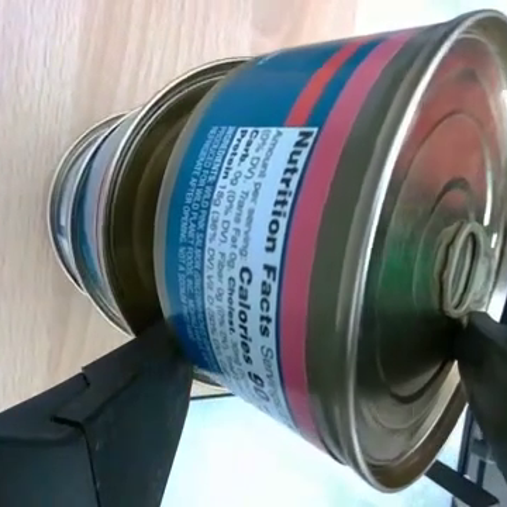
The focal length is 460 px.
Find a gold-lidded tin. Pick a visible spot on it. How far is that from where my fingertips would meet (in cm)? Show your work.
Where the fingertips would meet: pixel (324, 338), depth ≈ 11.0 cm
Gold-lidded tin: pixel (341, 213), depth ≈ 6.7 cm
Ahead = object depth − fingertip depth = 6.7 − 11.0 = -4.3 cm
Right of the fingertips ≈ -0.1 cm
Down from the fingertips ≈ -2.6 cm
Total distance = √(ahead² + right² + down²) = √((-4.3)² + (-0.1)² + (-2.6)²) = 5.0 cm
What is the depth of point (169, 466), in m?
0.09
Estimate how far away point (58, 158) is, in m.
0.20
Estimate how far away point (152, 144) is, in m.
0.11
